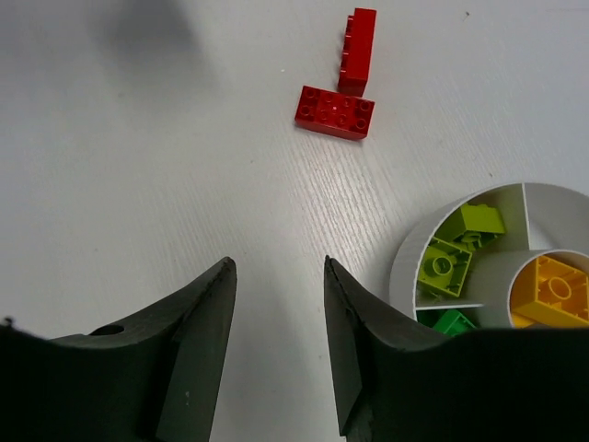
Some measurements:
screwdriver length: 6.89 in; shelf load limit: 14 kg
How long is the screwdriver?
6.89 in
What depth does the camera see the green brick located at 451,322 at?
21.6 cm
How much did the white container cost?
I can't tell its price from the photo.
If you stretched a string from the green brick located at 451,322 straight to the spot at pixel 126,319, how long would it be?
19.1 cm
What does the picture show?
Two black gripper fingers are over a pale surface with two red toy bricks and a round white divided container holding green and orange bricks.
